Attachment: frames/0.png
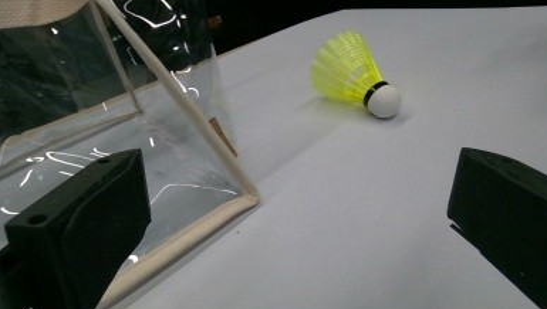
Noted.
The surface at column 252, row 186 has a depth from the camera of 19.9 centimeters.
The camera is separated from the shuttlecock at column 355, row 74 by 26.2 centimeters.
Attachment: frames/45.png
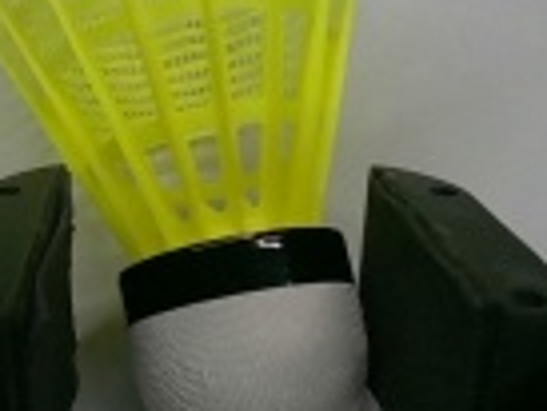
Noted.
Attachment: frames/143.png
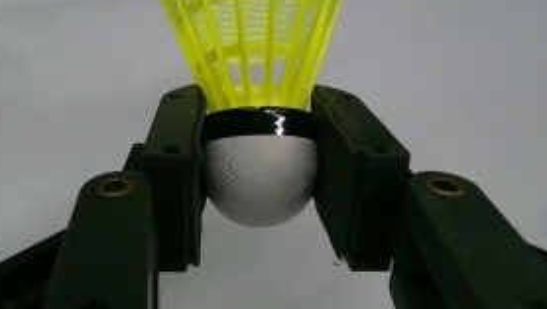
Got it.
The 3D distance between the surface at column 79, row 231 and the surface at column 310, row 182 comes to 4.7 centimeters.
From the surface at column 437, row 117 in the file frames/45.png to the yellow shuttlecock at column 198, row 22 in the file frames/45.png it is 6.5 centimeters.
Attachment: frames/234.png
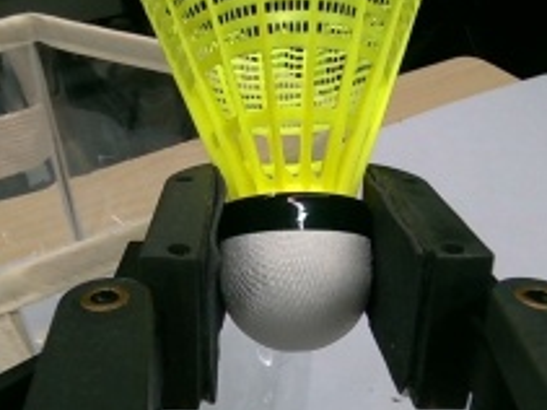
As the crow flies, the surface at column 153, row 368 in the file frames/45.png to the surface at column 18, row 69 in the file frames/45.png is 3.3 centimeters.
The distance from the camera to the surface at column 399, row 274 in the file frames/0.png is 14.0 centimeters.
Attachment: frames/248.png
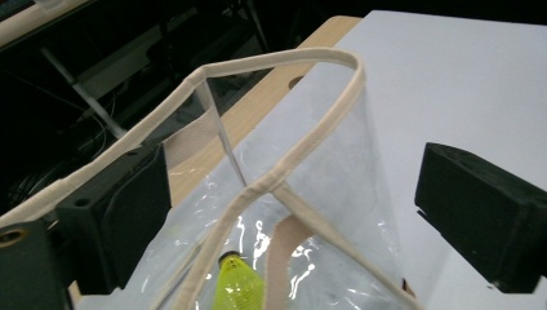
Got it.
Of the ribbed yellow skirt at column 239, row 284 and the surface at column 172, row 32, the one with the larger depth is the surface at column 172, row 32.
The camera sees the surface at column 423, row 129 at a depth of 37.8 centimeters.
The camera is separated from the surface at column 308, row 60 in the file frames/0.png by 41.9 centimeters.
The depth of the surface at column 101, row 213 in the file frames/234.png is 41.7 centimeters.
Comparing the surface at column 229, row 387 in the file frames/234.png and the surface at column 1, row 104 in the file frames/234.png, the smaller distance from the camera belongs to the surface at column 1, row 104 in the file frames/234.png.
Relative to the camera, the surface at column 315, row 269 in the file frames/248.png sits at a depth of 29.4 centimeters.
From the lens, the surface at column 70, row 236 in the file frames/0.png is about 6.1 centimeters away.
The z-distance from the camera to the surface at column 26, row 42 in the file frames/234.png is 19.1 centimeters.
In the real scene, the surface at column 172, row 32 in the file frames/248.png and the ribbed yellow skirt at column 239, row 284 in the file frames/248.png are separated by 130.7 centimeters, point to point.
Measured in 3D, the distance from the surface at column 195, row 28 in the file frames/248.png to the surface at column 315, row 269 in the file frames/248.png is 126.4 centimeters.
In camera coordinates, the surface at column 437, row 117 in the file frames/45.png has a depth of 13.8 centimeters.
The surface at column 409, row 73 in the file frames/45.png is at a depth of 14.2 centimeters.
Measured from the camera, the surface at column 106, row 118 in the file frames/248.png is 151.0 centimeters away.
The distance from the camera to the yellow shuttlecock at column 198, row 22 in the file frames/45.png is 8.2 centimeters.
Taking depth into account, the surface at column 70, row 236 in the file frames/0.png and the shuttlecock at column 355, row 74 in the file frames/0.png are 24.5 centimeters apart.
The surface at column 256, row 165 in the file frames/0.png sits 23.5 centimeters from the camera.
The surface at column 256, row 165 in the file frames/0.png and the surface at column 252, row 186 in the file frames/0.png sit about 3.8 centimeters from each other.
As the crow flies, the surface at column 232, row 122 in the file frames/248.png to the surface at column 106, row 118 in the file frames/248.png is 132.1 centimeters.
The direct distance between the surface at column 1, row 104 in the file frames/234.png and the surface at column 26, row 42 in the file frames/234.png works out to 3.3 centimeters.
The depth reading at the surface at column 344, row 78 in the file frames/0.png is 26.6 centimeters.
